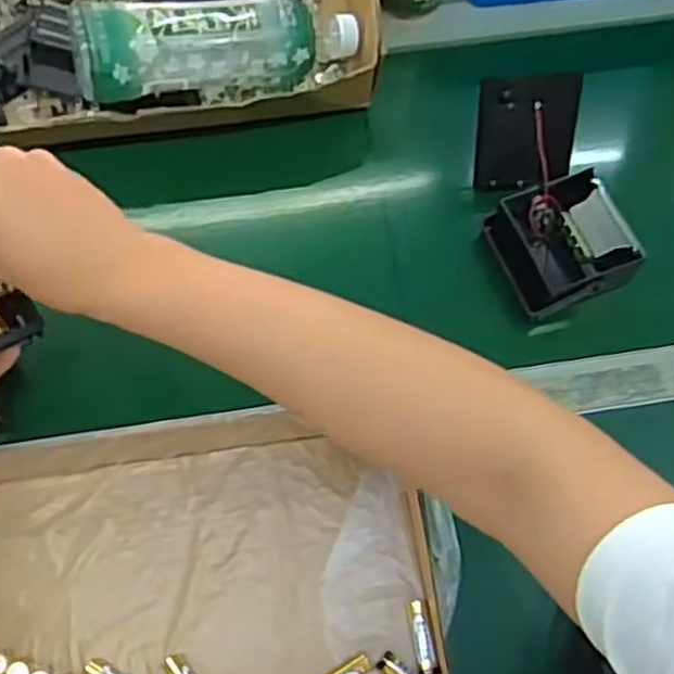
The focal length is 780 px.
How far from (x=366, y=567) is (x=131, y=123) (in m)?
0.375

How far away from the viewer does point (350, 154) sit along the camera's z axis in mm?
706

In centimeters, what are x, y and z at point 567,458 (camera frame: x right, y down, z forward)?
(10.4, 5.8, 35.4)

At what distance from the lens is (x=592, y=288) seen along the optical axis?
59.8cm

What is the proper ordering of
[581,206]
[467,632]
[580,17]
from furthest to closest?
[580,17] → [581,206] → [467,632]

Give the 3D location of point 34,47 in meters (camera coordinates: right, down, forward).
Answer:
(-0.241, -0.222, 0.658)

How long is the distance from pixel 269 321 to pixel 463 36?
0.445m

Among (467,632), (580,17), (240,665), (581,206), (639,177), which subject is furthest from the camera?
(639,177)

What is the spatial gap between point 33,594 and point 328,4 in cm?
54.1

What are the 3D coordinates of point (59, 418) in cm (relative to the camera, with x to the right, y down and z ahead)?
(-23.4, 7.2, 65.0)

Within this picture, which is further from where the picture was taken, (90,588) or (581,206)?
(581,206)

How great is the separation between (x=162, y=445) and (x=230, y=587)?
0.347 ft

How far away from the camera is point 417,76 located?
2.561ft

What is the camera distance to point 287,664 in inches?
19.05

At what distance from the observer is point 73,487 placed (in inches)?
20.64

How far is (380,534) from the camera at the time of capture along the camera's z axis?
52.2 centimetres

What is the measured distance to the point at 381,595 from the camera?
1.653ft

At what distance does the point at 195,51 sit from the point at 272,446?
11.77 inches

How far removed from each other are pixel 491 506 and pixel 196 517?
230 mm

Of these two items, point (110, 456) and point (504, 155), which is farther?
point (504, 155)

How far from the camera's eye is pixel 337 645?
491mm

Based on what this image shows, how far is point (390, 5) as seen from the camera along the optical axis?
0.725 m

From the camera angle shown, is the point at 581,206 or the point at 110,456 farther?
the point at 581,206
